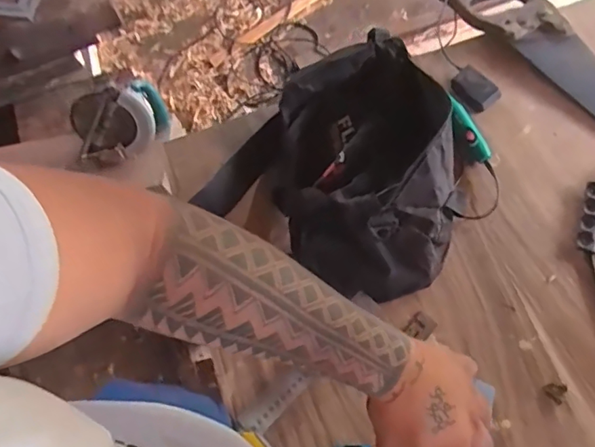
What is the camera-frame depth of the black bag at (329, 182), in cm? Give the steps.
Edge pixels: (440, 85), (295, 261)
Physical size across the line of sight ≈ 31.4 cm
Size in pixels = √((440 − 295)² + (261 − 85)²) = 228 px
Focal length ≈ 510 px
Depth = focal length × physical size ÷ size in pixels = 510 × 31.4 ÷ 228 = 70.2 cm
